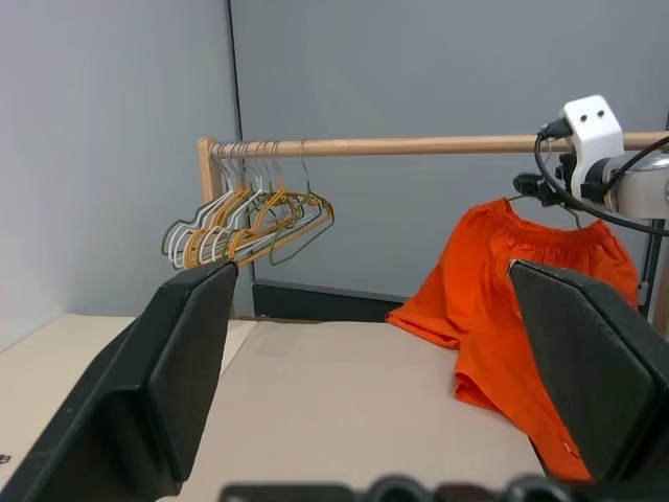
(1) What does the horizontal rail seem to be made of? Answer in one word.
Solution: Wood
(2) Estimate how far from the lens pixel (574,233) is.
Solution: Depth: 53.5 centimeters.
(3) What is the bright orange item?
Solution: A pair of shorts
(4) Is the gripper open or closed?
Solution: The gripper is open.
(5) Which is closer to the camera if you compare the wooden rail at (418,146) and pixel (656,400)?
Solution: Pixel (656,400) sits closer.
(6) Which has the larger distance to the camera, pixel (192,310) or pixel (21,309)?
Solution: The farther one is pixel (21,309).
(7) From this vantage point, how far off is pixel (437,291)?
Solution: Roughly 68.1 centimeters.
